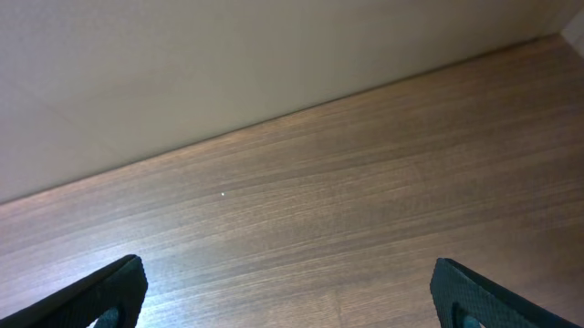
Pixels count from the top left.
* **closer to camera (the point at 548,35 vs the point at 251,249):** the point at 251,249
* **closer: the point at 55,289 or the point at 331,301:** the point at 331,301
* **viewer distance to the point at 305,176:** 469 millimetres
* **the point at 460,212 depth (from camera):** 412 millimetres
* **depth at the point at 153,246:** 462 millimetres
